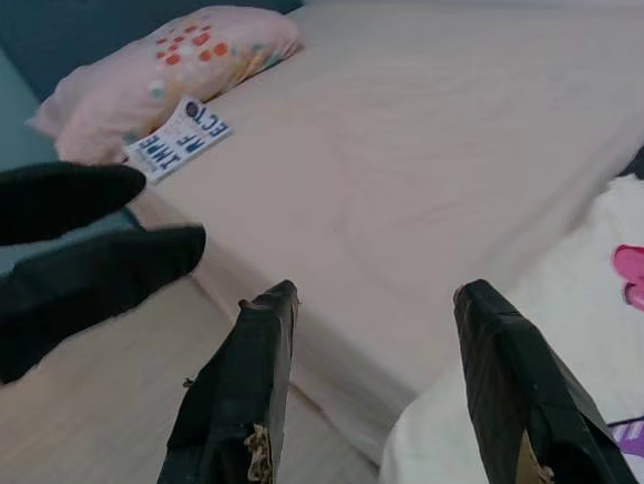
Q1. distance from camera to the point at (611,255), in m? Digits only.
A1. 0.386

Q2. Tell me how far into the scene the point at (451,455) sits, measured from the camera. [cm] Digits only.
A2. 33.7

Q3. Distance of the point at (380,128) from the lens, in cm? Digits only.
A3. 80.3

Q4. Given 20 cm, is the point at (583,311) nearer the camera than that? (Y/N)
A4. N

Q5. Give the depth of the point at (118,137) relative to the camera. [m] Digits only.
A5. 1.008

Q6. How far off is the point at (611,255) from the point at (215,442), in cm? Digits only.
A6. 42.1

